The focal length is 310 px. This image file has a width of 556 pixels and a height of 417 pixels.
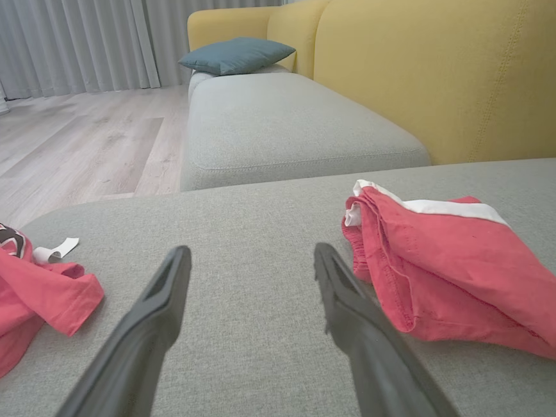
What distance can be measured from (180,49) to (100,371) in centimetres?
389.9

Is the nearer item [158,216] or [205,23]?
[158,216]

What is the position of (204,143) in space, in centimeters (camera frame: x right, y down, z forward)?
(-17.1, -15.0, 72.5)

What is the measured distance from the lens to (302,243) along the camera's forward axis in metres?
0.336

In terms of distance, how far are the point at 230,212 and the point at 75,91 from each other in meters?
3.854

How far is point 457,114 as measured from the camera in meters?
0.710

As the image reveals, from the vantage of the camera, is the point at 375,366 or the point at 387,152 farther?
the point at 387,152

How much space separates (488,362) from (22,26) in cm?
429.9

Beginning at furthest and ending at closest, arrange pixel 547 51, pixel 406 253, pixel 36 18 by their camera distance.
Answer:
pixel 36 18 > pixel 547 51 > pixel 406 253

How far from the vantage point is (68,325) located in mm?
224

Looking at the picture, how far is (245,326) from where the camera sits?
247 mm

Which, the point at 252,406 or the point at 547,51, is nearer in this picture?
the point at 252,406

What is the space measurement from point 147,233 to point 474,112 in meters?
0.678

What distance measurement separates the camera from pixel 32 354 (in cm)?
22.4

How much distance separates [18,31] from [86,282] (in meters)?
4.088

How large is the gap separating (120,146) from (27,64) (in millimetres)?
2447

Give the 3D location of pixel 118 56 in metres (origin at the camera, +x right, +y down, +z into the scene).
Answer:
(-1.698, -1.627, 3.249)

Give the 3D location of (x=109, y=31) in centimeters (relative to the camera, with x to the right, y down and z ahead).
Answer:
(-172.2, -182.1, 312.5)

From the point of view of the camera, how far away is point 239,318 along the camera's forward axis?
25.3 centimetres

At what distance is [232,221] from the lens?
380 millimetres

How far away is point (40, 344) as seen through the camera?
0.760 feet

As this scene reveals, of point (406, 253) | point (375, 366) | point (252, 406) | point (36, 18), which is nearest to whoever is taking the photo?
point (375, 366)

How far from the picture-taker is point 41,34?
2994 mm
